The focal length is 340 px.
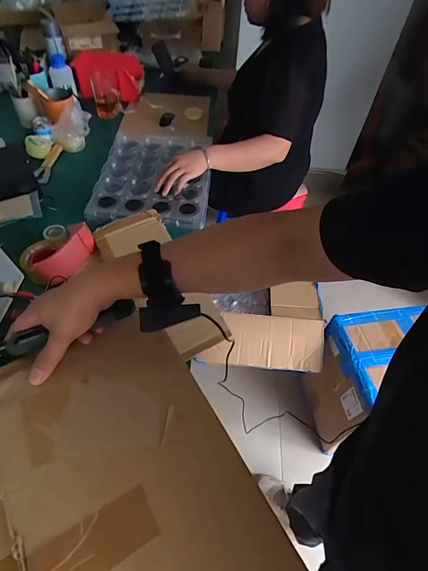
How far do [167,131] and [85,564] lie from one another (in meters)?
1.165

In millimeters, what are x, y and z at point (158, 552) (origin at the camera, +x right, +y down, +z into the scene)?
(-49, 234, 300)

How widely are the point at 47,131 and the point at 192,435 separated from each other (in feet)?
3.278

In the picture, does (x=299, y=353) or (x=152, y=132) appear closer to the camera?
(x=299, y=353)

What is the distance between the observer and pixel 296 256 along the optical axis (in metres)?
0.353

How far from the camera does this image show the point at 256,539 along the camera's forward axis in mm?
321

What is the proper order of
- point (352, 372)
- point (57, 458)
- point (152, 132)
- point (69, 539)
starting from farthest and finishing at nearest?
point (152, 132) → point (352, 372) → point (57, 458) → point (69, 539)

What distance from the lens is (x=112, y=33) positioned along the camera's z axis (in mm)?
1295

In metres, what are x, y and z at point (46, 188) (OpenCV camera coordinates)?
(-0.458, -0.265, 0.937)

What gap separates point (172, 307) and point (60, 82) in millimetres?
1087

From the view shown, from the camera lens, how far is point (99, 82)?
1.081 metres

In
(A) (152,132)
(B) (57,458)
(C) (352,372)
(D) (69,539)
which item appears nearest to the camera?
(D) (69,539)

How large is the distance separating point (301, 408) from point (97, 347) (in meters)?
1.003

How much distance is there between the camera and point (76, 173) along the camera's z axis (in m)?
1.026

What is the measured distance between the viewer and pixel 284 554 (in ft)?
1.043

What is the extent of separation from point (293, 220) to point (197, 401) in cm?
22.6

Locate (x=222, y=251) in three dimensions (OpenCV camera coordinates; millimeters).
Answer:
(9, -35, 360)

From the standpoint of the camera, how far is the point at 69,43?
4.186 ft

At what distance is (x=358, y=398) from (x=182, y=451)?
75.2cm

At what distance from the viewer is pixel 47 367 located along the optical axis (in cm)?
37.7

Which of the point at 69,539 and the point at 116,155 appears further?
the point at 116,155

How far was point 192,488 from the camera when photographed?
0.338m

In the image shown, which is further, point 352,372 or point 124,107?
point 124,107
